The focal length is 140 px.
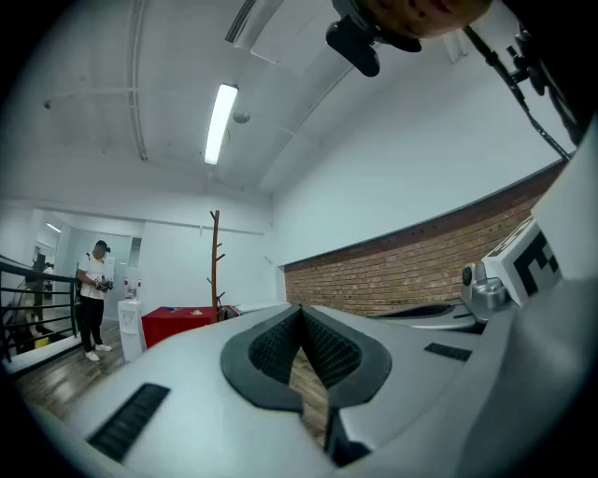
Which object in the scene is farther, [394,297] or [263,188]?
[263,188]

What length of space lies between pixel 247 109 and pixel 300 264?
2417 millimetres

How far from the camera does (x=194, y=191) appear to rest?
2.288 m

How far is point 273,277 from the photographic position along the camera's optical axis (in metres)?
2.740

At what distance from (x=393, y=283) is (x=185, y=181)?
3.608 meters

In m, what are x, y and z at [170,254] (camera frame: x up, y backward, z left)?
(-0.301, -1.838, 2.103)

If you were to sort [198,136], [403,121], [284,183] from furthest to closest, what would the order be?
[284,183], [198,136], [403,121]

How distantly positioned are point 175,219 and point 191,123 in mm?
1619

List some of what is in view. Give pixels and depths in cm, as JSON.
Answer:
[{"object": "rack", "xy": [214, 262], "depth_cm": 92.1}]

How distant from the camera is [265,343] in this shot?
0.066 metres

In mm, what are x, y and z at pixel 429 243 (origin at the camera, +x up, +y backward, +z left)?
(-58, -917, -1079)

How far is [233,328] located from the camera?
6.7cm

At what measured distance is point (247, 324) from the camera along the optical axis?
7.3cm

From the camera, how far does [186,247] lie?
2.013m

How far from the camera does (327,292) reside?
1.779m

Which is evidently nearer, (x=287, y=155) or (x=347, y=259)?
(x=347, y=259)

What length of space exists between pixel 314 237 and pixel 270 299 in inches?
61.90

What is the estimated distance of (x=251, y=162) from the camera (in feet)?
7.742
